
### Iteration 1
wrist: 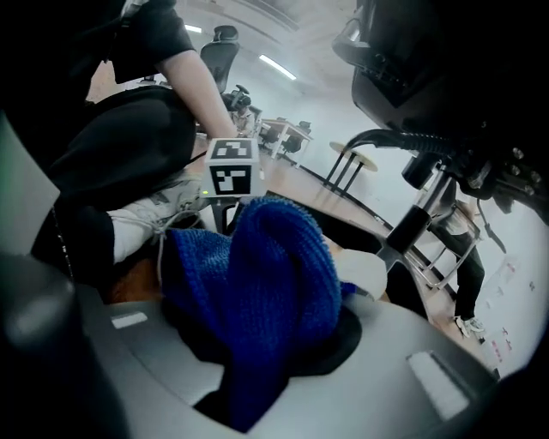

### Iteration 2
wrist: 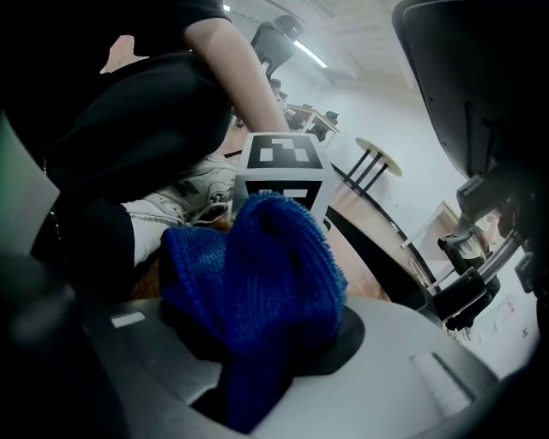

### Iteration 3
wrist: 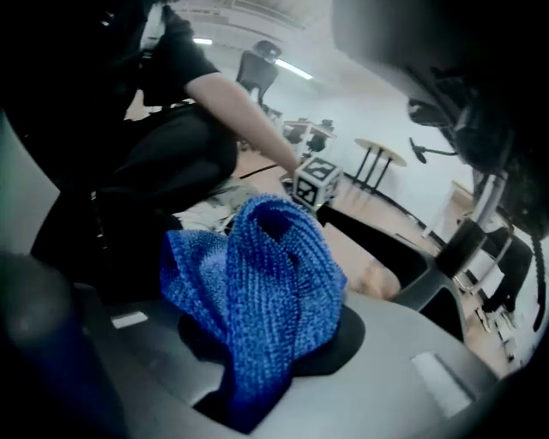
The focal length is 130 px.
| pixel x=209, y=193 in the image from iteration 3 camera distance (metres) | 0.25 |
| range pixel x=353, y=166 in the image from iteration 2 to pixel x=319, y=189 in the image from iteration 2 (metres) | 2.85 |
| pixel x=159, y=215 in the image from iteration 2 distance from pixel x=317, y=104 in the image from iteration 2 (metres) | 4.19 |
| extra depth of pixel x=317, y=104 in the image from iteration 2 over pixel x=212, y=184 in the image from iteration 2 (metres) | 2.54 |
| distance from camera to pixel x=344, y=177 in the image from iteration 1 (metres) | 2.30 |
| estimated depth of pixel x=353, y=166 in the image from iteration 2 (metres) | 2.25 |
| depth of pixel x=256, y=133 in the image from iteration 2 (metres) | 0.11 |
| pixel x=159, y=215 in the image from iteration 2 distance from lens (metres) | 0.12 |
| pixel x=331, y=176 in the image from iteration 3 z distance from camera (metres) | 0.21 |
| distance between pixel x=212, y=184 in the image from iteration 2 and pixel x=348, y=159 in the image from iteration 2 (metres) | 2.94 |
